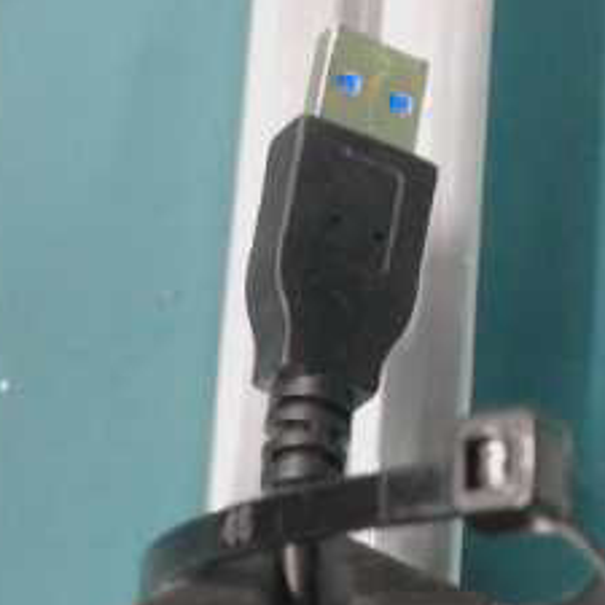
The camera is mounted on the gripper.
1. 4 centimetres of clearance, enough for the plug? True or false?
true
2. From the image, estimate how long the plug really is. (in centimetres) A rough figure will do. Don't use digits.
four centimetres
